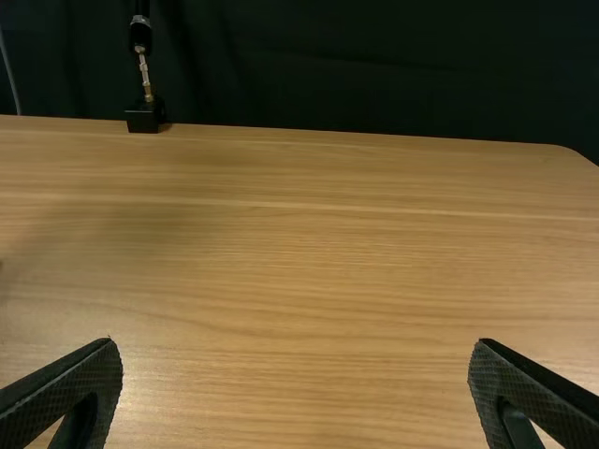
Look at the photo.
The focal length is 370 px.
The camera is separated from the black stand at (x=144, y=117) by 21.7 inches.
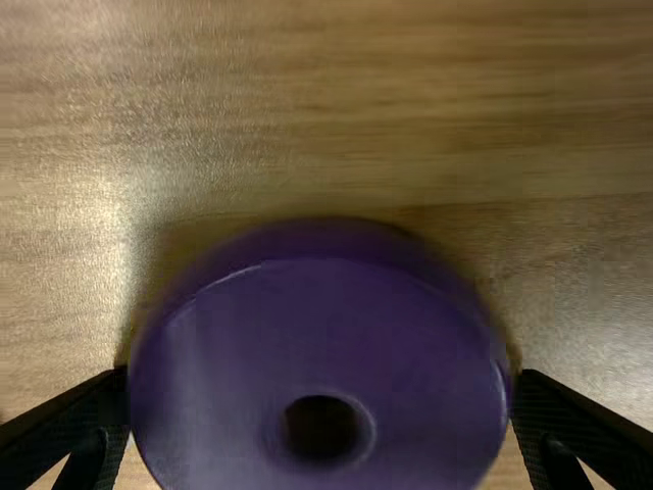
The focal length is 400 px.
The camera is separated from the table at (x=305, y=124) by 2.9 inches.
